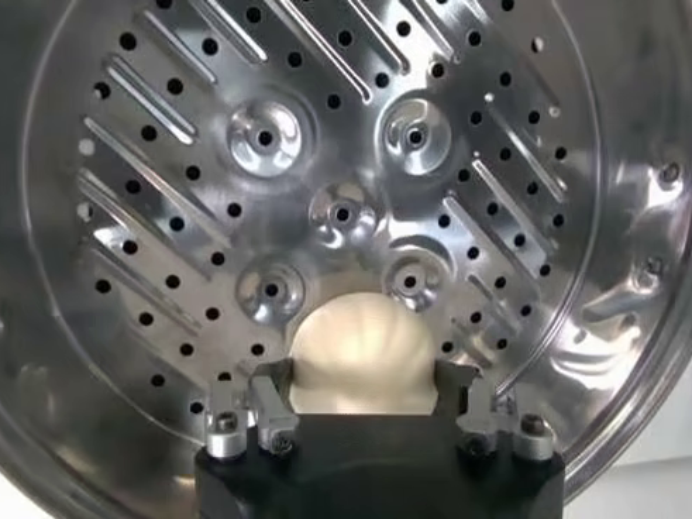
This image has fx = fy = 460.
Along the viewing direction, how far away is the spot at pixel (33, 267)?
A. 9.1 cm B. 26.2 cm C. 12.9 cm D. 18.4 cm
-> D
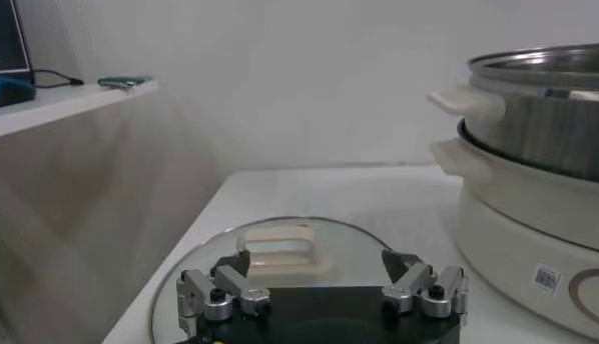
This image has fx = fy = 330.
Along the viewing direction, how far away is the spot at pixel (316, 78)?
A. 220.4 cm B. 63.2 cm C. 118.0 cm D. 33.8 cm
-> B
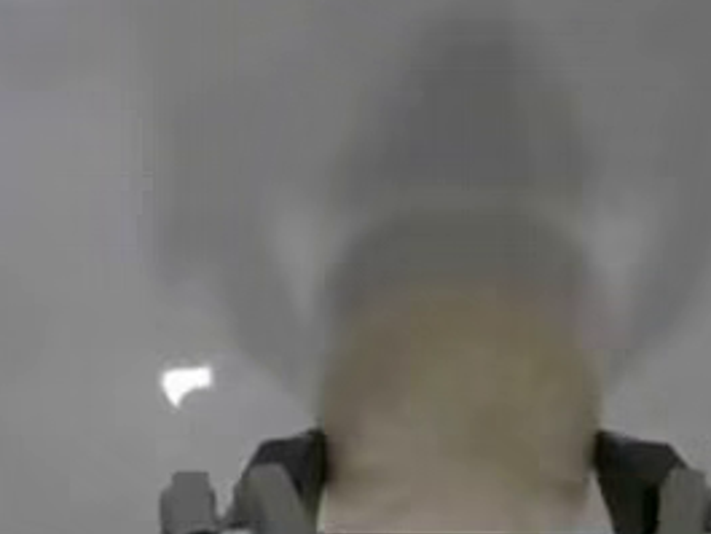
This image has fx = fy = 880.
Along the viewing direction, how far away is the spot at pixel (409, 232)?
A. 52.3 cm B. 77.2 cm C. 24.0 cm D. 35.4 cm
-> C
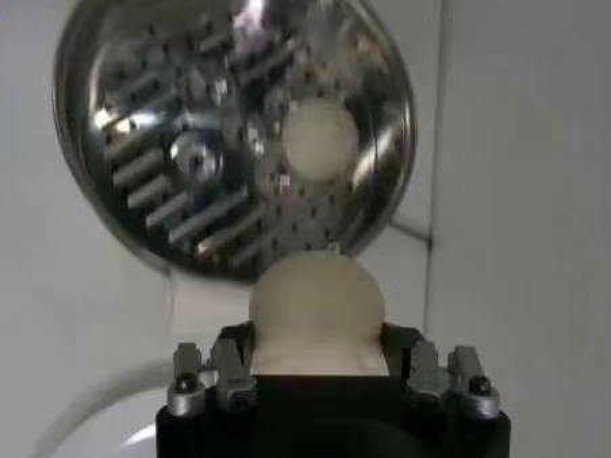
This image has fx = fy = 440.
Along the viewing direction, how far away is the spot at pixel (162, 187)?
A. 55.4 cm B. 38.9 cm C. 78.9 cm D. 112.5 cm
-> B
